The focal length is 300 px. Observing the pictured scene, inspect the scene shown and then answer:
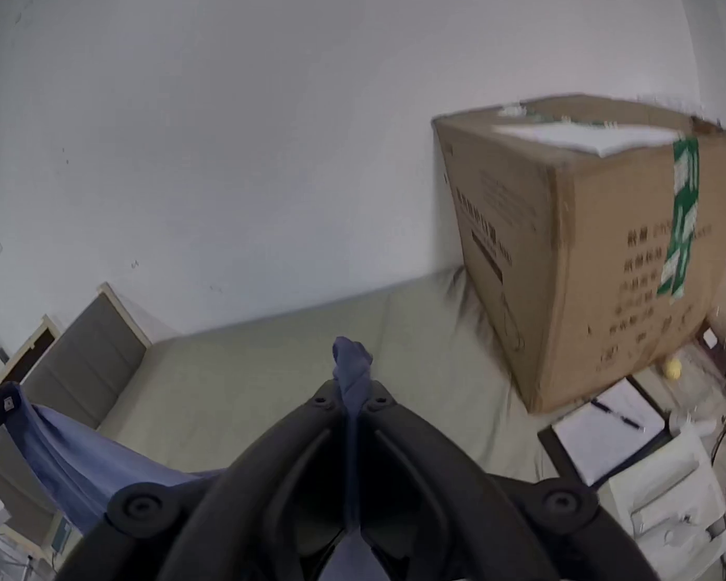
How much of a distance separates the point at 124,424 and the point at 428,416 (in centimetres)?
105.5

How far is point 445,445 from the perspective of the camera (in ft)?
0.23

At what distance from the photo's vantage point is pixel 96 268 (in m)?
1.01

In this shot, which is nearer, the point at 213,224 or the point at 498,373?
the point at 498,373

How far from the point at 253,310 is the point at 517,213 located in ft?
3.28

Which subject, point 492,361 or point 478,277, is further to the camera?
point 478,277

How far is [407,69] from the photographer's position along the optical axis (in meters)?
0.64

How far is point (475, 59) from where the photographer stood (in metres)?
0.61

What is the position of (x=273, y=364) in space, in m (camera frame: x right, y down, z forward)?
(-0.276, 0.234, 0.882)

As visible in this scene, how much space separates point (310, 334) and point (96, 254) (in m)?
1.06

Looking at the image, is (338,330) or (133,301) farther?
(133,301)

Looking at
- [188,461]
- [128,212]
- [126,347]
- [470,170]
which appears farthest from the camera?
[126,347]

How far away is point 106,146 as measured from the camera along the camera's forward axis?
71.3 cm

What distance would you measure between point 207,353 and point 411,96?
3.695ft

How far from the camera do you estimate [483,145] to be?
441 millimetres

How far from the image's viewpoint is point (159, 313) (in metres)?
1.15

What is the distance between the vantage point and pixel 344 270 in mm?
1015

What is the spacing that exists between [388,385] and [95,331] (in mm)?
1225

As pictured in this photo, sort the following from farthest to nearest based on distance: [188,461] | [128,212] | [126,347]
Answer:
[126,347] → [128,212] → [188,461]

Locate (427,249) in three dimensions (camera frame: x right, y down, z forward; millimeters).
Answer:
(215, -133, 971)

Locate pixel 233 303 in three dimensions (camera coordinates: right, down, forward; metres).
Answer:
(-0.510, 0.059, 1.104)

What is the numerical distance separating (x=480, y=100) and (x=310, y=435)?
907mm

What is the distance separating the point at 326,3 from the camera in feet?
1.72
